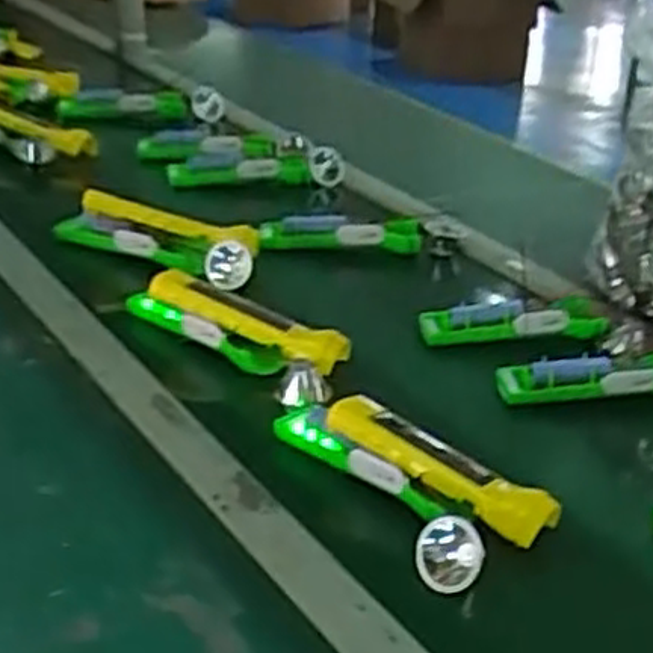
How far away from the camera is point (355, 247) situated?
104.7cm

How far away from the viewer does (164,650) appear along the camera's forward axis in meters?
0.524

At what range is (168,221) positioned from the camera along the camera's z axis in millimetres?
1001

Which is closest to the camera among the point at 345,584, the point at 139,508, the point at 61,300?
the point at 345,584

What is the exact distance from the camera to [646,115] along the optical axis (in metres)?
0.906

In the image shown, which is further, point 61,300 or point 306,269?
point 306,269

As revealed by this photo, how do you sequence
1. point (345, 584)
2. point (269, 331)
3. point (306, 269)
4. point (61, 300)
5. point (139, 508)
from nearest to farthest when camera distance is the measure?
1. point (345, 584)
2. point (139, 508)
3. point (269, 331)
4. point (61, 300)
5. point (306, 269)

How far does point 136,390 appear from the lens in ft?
2.526

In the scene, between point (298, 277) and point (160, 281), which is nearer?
point (160, 281)

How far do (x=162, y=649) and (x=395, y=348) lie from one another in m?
0.421

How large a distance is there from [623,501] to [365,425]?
1.180 feet

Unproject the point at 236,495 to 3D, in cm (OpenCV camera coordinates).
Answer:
(-5.8, 11.0, 64.8)

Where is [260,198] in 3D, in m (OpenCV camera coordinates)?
(-0.076, -0.149, 1.241)

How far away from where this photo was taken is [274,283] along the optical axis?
1059mm

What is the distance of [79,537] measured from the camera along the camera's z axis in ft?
1.995

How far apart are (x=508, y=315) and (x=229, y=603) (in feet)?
1.363

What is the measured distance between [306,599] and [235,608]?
41 millimetres

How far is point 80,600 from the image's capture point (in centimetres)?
55.7

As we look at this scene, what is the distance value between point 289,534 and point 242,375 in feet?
0.791

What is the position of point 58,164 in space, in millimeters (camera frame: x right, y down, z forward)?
(-313, -186, 1261)

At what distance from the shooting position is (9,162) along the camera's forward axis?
1.272 meters

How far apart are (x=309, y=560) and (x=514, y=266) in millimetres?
535

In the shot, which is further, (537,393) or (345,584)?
(537,393)
